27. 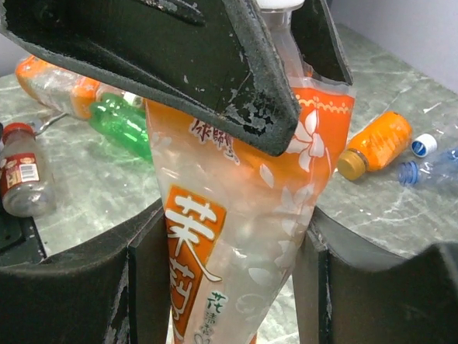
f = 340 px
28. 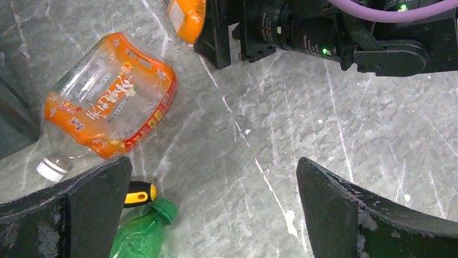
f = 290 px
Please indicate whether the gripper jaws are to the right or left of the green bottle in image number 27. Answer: Right
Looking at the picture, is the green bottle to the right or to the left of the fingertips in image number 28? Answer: Left
